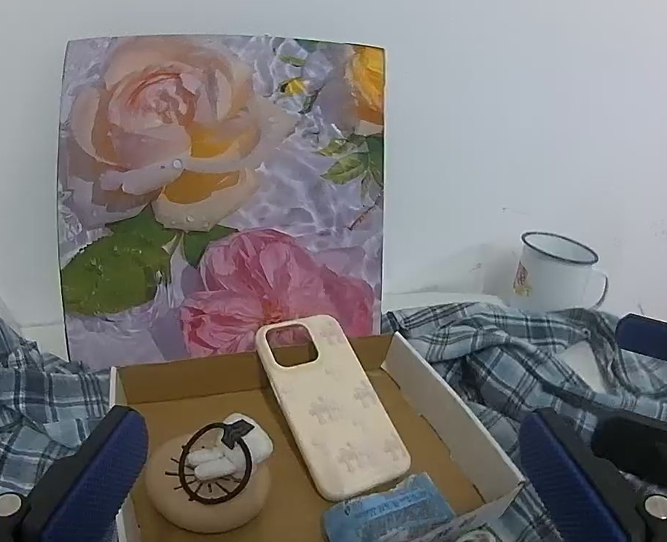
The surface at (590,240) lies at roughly 682 millimetres from the camera.
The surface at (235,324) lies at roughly 392 millimetres from the camera.
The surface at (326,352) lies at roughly 345 millimetres from the camera.
